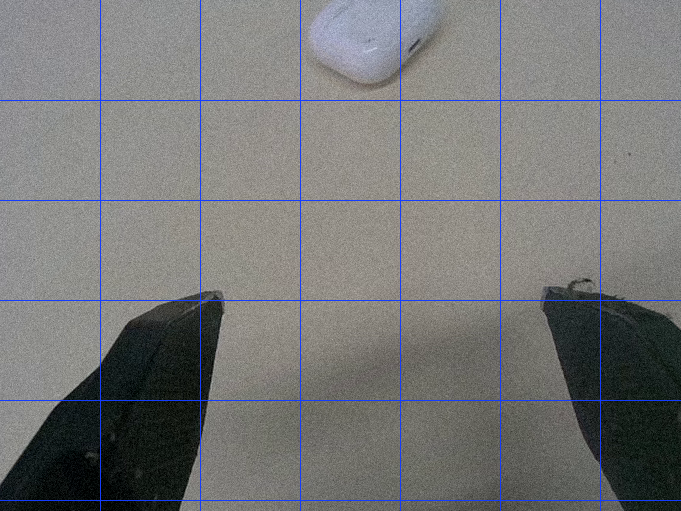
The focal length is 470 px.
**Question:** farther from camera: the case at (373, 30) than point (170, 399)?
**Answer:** yes

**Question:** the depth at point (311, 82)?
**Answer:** Maybe 19.9 cm.

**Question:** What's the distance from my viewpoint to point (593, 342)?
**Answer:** 8.0 cm or so.

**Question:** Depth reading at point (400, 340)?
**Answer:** I'd estimate 13.2 cm.

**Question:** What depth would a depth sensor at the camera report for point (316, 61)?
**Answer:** It's 20.4 cm away.

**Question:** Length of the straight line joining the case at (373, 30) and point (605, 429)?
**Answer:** Looks like 16.8 cm.

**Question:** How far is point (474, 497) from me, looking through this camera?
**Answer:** It's roughly 8.8 cm from the lens.

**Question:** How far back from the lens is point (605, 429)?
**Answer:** Looks like 7.5 cm.

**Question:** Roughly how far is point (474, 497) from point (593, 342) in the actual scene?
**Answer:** Around 3.7 cm, point to point.

